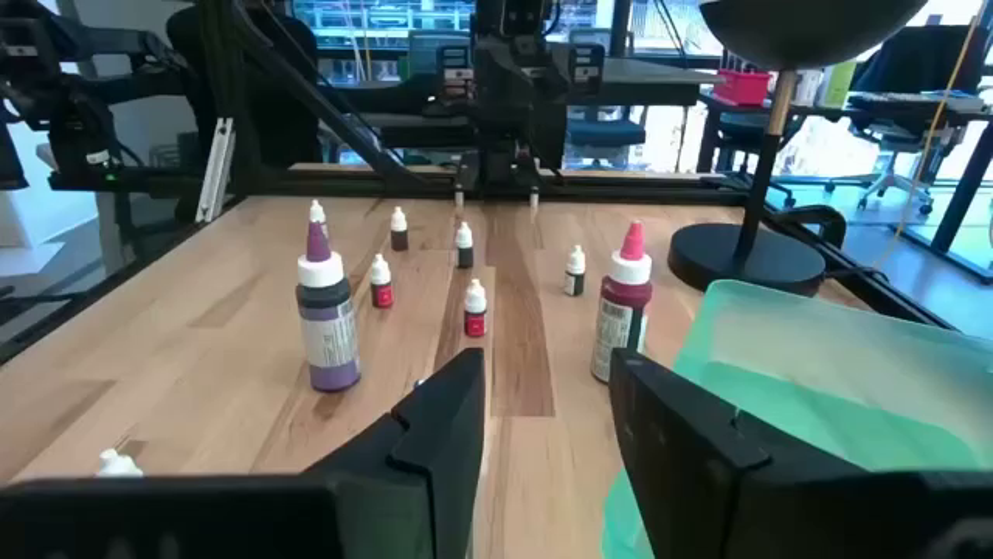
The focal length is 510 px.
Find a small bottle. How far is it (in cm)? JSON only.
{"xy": [474, 294], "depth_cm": 40.6}
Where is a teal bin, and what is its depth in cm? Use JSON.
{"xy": [871, 382], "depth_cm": 34.8}
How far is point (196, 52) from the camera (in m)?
0.743
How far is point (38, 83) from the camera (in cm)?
64.9
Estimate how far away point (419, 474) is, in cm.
5.9
